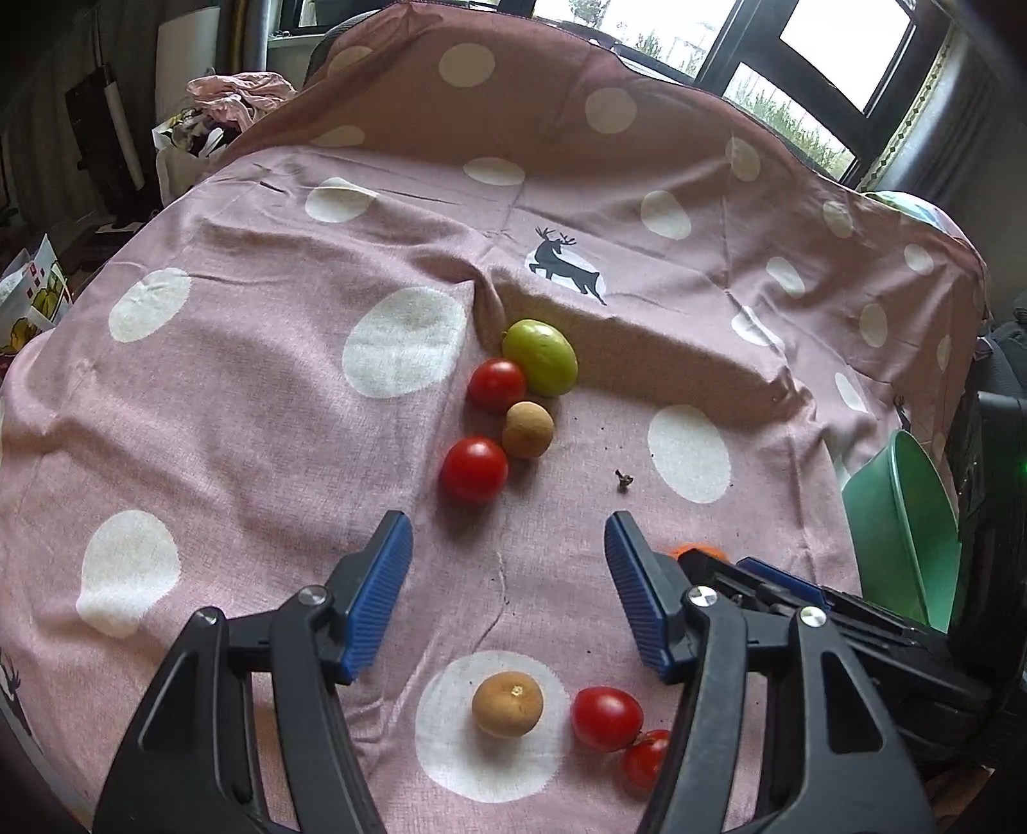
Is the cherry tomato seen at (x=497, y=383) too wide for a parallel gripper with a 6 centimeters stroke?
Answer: no
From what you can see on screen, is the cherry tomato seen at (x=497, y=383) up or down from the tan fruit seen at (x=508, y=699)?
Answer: up
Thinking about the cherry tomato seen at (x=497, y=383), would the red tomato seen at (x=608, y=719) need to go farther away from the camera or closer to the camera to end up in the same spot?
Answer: farther
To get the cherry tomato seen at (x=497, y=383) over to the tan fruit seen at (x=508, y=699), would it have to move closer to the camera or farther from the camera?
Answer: closer
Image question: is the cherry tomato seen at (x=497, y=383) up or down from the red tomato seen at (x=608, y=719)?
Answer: up
